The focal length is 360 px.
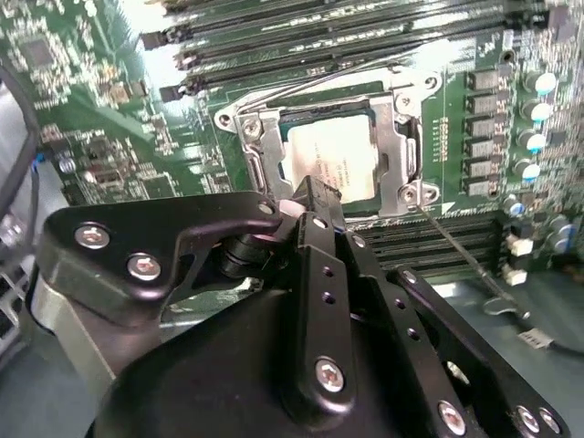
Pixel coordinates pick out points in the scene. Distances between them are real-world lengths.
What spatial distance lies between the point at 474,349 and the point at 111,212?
100mm

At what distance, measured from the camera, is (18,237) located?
0.23m

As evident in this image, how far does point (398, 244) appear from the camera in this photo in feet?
0.66

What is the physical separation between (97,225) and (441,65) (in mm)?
149

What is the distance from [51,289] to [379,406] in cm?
6.8

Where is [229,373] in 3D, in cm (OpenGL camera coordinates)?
(-1.1, -2.8, -6.4)

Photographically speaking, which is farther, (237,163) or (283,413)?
(237,163)

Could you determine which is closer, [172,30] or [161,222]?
[161,222]

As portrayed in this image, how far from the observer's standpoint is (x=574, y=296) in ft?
0.63

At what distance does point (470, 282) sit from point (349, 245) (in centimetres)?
13.0

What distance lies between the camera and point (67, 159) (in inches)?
7.25

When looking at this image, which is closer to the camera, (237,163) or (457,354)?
(457,354)

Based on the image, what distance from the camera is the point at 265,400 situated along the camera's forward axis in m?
0.06

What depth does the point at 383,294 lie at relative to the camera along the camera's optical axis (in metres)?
0.10

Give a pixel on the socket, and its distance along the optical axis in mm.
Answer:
(401, 163), 172 mm

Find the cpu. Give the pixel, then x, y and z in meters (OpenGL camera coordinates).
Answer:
(332,163), at (0.020, 0.025, -0.172)

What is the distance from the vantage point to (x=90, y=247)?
0.07m

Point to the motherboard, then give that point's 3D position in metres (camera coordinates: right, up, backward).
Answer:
(91, 137), at (-0.099, 0.039, -0.178)

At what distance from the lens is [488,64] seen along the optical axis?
15.4 centimetres

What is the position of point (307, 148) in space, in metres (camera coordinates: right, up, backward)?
(0.008, 0.032, -0.169)
